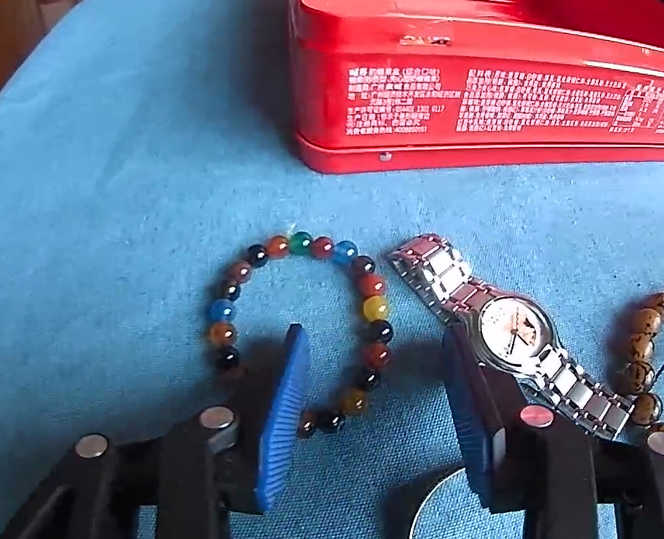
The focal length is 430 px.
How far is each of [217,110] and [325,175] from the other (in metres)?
0.073

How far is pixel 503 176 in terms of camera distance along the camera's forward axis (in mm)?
173

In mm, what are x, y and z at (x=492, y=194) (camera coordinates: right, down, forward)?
(65, -30, 166)

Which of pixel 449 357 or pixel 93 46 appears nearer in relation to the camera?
pixel 449 357

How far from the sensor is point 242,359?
12.6cm

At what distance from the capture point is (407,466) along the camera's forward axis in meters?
0.107

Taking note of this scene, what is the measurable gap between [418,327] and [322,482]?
56 mm

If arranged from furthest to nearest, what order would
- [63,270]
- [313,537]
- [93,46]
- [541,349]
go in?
[93,46] → [63,270] → [541,349] → [313,537]

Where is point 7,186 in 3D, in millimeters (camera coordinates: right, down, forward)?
(-165, -36, 169)

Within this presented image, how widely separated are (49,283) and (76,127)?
0.103 m

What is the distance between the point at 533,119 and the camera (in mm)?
156

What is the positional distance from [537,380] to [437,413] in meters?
0.031

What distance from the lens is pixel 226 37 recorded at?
249mm

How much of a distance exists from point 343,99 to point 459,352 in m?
0.094

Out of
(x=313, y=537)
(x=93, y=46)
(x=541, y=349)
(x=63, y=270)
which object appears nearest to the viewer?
(x=313, y=537)

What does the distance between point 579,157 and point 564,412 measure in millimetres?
128

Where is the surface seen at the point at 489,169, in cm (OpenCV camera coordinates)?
(6.8, -4.3, 17.5)

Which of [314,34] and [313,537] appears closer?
[313,537]

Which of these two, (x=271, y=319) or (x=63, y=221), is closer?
(x=271, y=319)

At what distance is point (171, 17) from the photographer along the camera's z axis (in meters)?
0.277

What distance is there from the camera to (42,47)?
26.5 cm

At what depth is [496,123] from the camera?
15.7cm

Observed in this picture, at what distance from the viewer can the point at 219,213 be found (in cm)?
16.0
